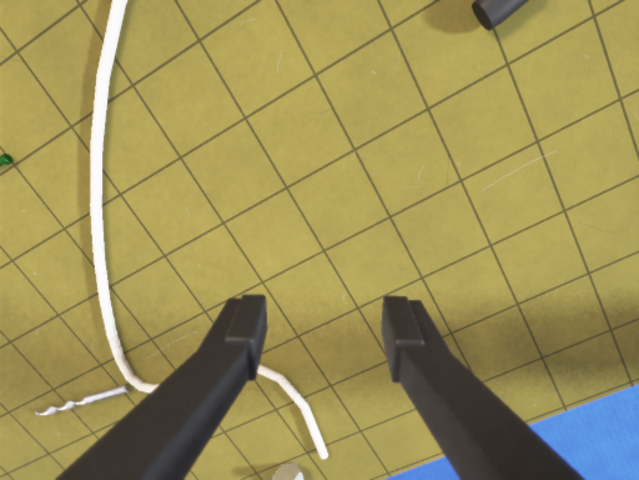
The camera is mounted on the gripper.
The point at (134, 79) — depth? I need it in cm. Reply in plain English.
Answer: From the lens, the point at (134, 79) is about 21.3 cm away.
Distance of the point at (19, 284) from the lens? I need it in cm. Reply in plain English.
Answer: The distance from the camera to the point at (19, 284) is 25.6 cm.
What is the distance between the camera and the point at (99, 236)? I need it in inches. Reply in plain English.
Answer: Along the camera's viewing axis, the point at (99, 236) is 9.4 in out.
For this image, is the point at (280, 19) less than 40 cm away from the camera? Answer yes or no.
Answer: Yes.
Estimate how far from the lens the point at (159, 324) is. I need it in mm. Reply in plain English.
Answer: Looking through the camera, the point at (159, 324) is about 261 mm away.
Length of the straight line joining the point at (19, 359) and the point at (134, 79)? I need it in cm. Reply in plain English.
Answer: A straight line from the point at (19, 359) to the point at (134, 79) would be 20.4 cm long.
